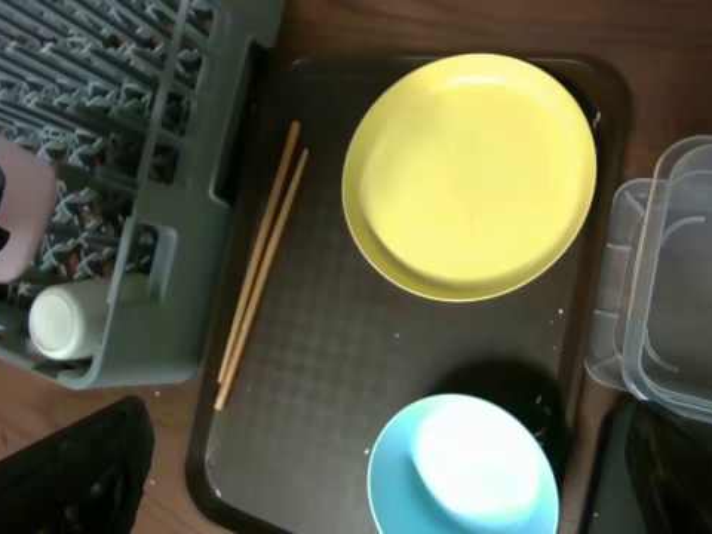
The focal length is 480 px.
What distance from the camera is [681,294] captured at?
295mm

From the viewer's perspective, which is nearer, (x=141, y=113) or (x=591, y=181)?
(x=591, y=181)

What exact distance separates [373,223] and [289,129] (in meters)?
0.122

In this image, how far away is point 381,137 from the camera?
1.265 feet

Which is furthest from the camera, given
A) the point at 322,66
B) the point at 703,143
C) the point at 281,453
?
the point at 322,66

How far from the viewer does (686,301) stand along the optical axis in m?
0.293

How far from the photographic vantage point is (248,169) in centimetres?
44.7

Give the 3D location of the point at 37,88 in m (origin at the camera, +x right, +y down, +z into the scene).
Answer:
(-0.366, -0.206, 0.571)

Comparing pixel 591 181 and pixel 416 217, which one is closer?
pixel 591 181

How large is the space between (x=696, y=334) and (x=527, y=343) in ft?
0.339

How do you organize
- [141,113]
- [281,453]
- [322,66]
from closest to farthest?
[281,453] → [322,66] → [141,113]

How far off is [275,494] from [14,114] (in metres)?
0.519

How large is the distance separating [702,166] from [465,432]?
21.9 centimetres

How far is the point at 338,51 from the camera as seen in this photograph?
0.429m

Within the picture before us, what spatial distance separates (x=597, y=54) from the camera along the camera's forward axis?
338 mm

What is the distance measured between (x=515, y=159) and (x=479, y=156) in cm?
2.6

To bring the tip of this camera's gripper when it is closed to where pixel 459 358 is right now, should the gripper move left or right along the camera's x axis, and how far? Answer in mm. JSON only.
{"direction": "right", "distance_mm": 71}

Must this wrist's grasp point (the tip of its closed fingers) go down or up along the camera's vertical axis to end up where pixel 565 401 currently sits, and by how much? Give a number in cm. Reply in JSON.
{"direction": "down", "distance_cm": 5.6}

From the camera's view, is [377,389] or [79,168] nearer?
[377,389]

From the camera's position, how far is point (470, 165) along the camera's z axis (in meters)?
0.361

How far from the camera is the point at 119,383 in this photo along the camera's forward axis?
0.393 m

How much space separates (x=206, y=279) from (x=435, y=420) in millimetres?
233

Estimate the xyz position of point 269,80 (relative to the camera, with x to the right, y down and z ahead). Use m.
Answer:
(-0.080, -0.173, 0.452)

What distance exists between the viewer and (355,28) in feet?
1.395

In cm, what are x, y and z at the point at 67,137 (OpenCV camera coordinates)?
(-31.0, -14.0, 53.3)

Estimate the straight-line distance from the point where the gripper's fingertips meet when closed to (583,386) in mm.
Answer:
267

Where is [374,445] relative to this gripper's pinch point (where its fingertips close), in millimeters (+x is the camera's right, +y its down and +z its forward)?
(8, 91, 242)
